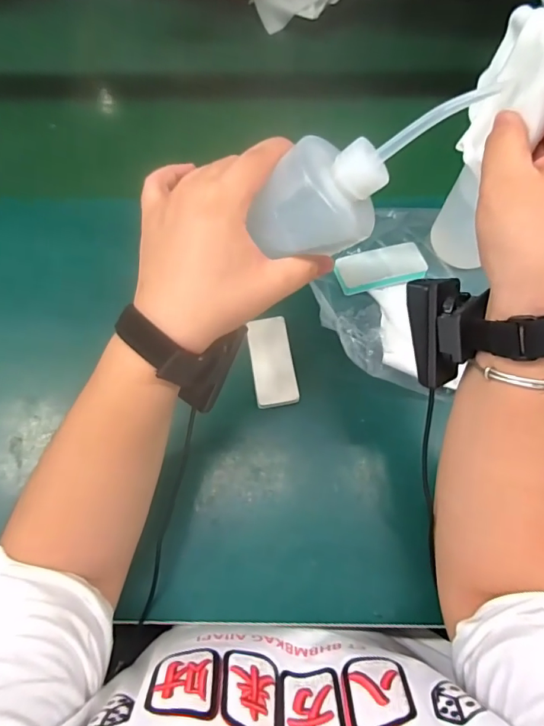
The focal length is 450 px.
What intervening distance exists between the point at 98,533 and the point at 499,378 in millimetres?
287

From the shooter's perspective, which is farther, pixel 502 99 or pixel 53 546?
pixel 53 546

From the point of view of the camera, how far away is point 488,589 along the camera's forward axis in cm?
31.4

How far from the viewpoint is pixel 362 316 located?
0.457m

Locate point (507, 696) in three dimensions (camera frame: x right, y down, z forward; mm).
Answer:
(136, 191, 259)

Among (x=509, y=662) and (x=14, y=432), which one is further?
(x=14, y=432)

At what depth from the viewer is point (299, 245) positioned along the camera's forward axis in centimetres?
28.6

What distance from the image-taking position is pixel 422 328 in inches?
11.67

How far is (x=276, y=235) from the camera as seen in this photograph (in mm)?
286

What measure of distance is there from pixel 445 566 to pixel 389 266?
284 millimetres

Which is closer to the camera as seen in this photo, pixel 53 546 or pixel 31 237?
pixel 53 546

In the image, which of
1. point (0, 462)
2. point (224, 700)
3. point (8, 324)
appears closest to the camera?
point (224, 700)

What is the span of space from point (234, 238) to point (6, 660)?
10.72 inches

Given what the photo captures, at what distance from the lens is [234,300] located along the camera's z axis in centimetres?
27.8

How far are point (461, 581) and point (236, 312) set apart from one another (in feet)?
0.834

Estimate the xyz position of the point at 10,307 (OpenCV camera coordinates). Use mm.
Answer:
(-284, -60, 489)

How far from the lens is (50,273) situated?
511 mm

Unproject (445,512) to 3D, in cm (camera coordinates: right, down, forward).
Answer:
(13.2, 11.3, 34.1)

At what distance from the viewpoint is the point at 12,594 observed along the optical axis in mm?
282

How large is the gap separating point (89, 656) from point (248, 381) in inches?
9.71

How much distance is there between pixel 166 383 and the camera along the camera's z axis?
11.34 inches

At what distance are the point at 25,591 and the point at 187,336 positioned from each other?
193 mm

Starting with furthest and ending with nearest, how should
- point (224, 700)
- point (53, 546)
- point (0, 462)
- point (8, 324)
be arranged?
point (8, 324) > point (0, 462) > point (53, 546) > point (224, 700)
